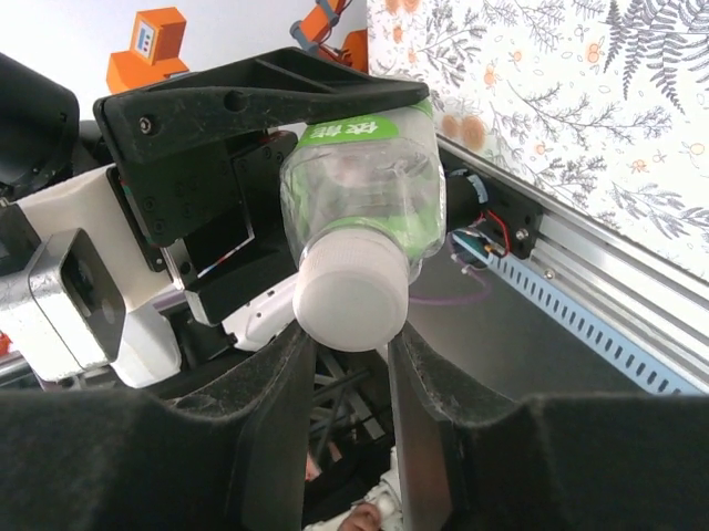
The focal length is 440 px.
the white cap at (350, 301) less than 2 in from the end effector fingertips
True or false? true
